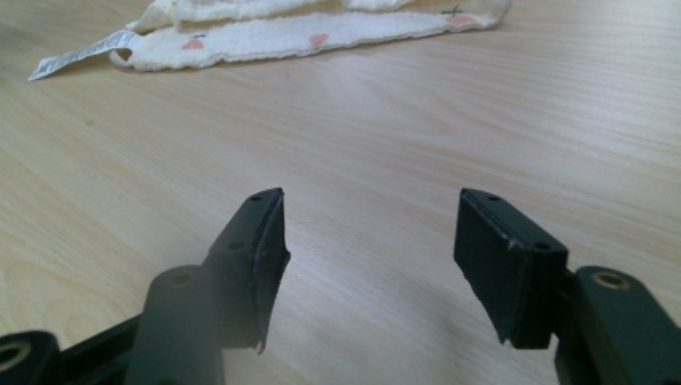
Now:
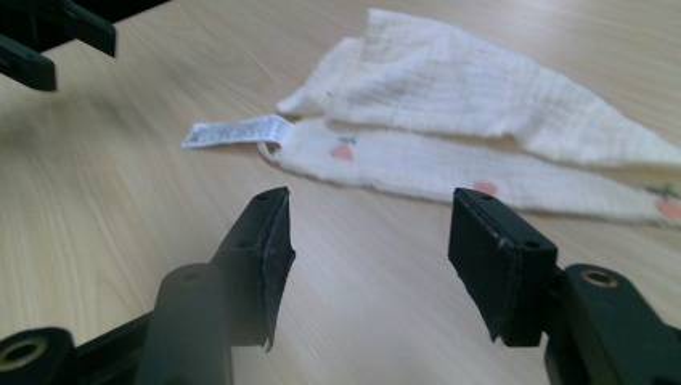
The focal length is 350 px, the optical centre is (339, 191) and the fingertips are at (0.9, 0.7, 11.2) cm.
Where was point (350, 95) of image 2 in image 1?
out of view
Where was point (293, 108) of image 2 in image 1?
[140, 21]
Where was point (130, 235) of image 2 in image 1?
out of view
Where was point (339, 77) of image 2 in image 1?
out of view
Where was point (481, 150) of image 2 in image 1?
[314, 15]
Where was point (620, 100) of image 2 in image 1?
out of view
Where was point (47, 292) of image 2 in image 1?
out of view
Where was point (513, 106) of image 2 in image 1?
out of view
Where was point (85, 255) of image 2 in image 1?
out of view
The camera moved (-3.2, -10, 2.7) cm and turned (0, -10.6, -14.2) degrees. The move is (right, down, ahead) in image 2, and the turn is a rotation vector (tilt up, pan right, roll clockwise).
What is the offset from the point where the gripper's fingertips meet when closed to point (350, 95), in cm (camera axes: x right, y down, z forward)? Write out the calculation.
Same point in image 1: out of view, so can't triangulate
Depth ≈ 26.1 cm
Right of the camera = (x - centre x) × depth / focal length = (350 - 339) × 26.1 / 350 = 0.8 cm
Down from the camera = (y - centre y) × depth / focal length = (95 - 191) × 26.1 / 350 = -7.2 cm
From the fingertips = (right, down, depth) - fingertips = (0.8, -7.2, 26.1) - (0.9, 0.7, 11.2) = (-0.1, -7.9, 14.9) cm
Would the fingertips close on that exact spot? no
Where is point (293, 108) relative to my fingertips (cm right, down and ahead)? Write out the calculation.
Same point in image 1: (140, 21)
Lens distortion: small
With the camera's turn undone = (140, 21) rotated by (0, 10.6, 14.2) degrees = (261, 0)
Disparity in y = 0 - 108 = -108 px
Pixels from centre = 0 - 191 = -191 px
Depth = (focal length × move down - pixels from centre × move ahead) / disparity = (350 × (-10) - (-191) × 2.7) / (-108) = (-3500 - (-515.7)) / (-108) = -2984.3 / (-108) = 27.6 cm
Right of the camera = (x - centre x) × depth / focal length = (293 - 339) × 27.6 / 350 = -3.6 cm
Down from the camera = (y - centre y) × depth / focal length = (108 - 191) × 27.6 / 350 = -6.5 cm
From the fingertips = (right, down, depth) - fingertips = (-3.6, -6.5, 27.6) - (0.9, 0.7, 11.2) = (-4.5, -7.2, 16.4) cm
Would the fingertips close on that exact spot? no
